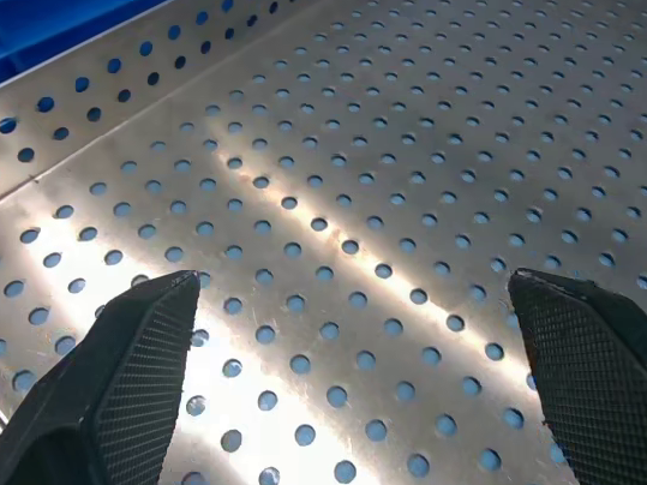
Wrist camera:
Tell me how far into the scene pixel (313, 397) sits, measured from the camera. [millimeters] 162 millimeters
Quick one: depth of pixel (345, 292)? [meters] 0.184 meters
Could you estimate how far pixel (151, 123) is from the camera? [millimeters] 217 millimeters
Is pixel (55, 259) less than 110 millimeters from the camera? no
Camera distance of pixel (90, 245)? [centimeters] 18.1 centimeters
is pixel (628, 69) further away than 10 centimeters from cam yes
